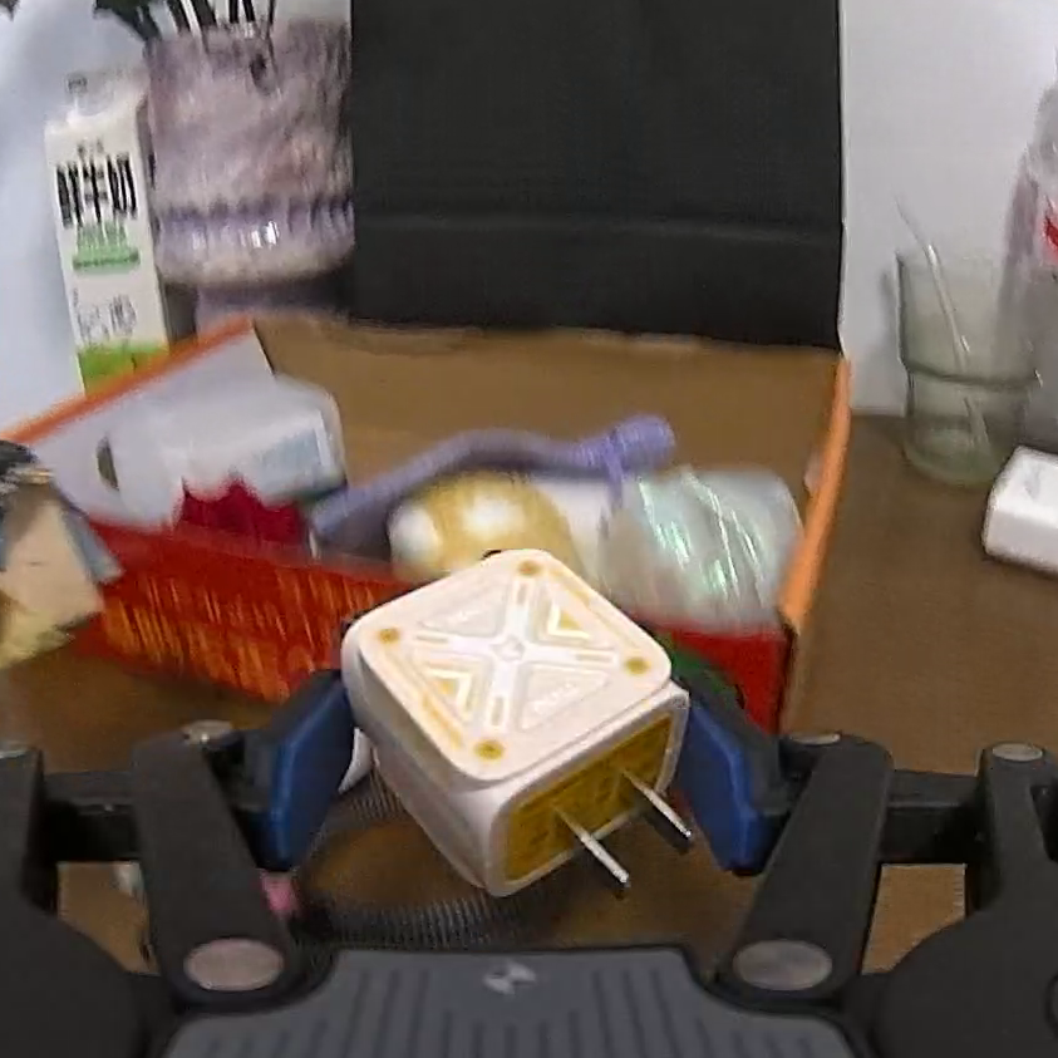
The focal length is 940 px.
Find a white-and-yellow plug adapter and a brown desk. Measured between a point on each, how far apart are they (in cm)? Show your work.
White-and-yellow plug adapter: pixel (512, 695), depth ≈ 12.2 cm
Brown desk: pixel (1014, 695), depth ≈ 28.9 cm
Gap across the image ≈ 18.4 cm
Depth gap = 28.9 − 12.2 = 16.7 cm
Distance = √(gap across the image² + depth gap²) = √(18.4² + 16.7²) = 24.8 cm
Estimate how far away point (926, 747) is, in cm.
27.2
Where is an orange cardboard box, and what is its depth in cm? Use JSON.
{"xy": [813, 557], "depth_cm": 24.4}
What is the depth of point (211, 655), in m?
0.301
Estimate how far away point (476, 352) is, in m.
0.475
